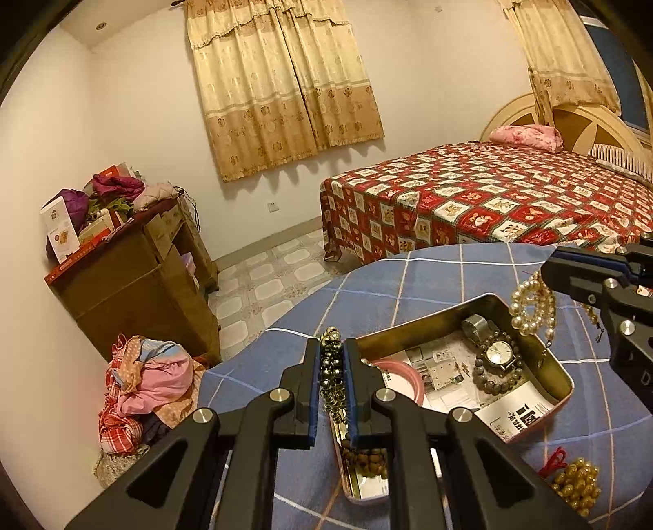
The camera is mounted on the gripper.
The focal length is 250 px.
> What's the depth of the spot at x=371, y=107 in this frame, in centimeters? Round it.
191 centimeters, roughly.
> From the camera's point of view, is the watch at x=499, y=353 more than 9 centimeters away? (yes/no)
yes
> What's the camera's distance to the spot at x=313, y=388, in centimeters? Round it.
The depth is 8 centimeters.
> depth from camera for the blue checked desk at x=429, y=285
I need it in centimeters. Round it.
About 34 centimeters.
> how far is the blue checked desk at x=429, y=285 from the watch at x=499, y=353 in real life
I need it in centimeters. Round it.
Estimated: 15 centimeters.
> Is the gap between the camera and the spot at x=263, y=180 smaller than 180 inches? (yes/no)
yes
